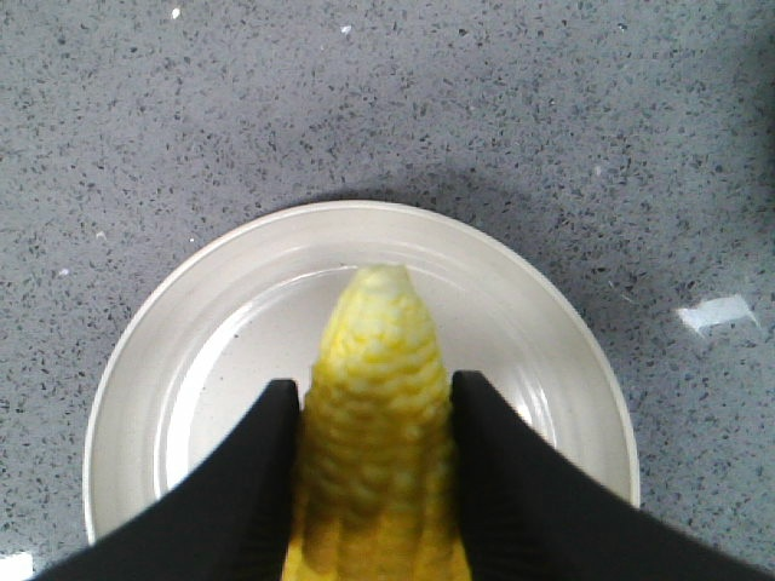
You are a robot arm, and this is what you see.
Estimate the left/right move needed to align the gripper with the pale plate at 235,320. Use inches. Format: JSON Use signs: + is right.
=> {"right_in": -2.1}
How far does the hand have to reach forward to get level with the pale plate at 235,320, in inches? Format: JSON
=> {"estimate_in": 4.5}
